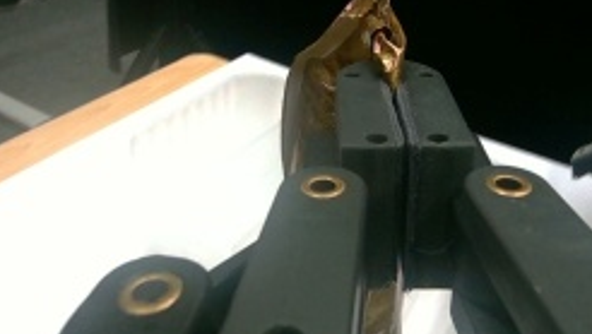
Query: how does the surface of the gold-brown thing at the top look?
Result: It's shiny and crinkled, like foil.
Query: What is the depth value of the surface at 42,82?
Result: Around 1.72 m.
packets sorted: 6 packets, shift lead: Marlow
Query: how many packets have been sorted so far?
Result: 6 packets
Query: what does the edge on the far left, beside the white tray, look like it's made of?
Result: It looks like light brown wood.
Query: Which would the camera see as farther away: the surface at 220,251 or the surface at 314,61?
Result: The surface at 220,251.
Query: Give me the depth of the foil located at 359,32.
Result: Around 0.12 m.
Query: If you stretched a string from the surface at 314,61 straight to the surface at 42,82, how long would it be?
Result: Around 1.80 m.
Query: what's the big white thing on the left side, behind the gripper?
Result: A white plastic tray or bin.
